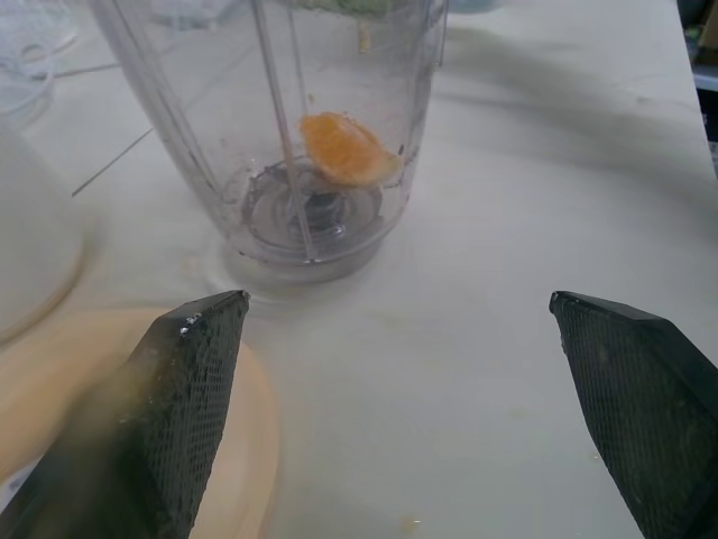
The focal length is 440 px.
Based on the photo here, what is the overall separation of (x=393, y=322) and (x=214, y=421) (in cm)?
13.3

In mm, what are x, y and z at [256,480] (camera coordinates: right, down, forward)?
(-36, 74, 156)

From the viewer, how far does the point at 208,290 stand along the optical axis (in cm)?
22.5

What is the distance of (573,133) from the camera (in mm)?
308

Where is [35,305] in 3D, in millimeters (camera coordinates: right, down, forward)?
(-161, 18, 218)

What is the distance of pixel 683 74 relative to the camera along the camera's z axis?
1.194 ft

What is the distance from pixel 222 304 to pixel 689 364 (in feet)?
0.26

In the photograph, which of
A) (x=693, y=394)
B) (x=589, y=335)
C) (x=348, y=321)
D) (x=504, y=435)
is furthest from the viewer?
(x=348, y=321)

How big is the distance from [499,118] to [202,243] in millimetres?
227

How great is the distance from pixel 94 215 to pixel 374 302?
0.19m

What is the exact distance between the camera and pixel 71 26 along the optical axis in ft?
1.57

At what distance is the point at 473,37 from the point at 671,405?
440mm

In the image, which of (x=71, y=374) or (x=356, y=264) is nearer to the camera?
(x=71, y=374)

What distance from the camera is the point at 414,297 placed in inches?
8.43

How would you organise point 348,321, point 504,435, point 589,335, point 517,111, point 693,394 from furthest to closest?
point 517,111
point 348,321
point 504,435
point 589,335
point 693,394

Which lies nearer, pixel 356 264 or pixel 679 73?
pixel 356 264

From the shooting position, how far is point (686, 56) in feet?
1.26

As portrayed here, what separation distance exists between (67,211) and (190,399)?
0.709 feet

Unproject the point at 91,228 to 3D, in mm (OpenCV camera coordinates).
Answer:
(-160, -25, 263)

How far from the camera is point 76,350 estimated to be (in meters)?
0.19

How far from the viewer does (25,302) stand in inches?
8.42

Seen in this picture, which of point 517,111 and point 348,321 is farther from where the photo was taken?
point 517,111

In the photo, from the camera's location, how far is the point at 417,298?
21.4 centimetres
